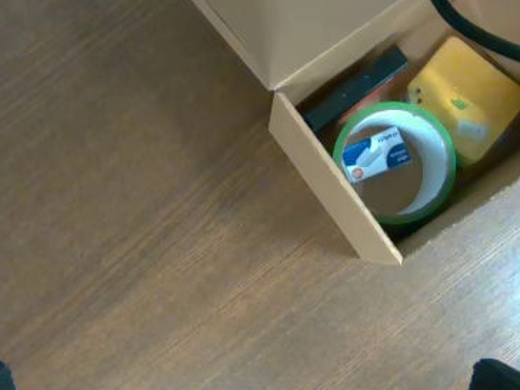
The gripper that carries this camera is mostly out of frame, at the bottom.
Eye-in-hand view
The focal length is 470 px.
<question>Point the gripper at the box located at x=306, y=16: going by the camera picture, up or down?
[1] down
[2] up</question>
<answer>2</answer>
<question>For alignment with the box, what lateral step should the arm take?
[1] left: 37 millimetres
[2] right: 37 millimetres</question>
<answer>2</answer>
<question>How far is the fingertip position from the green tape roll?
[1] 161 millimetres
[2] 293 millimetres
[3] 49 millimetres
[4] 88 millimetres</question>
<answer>2</answer>
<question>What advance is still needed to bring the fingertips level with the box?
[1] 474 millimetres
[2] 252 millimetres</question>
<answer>2</answer>
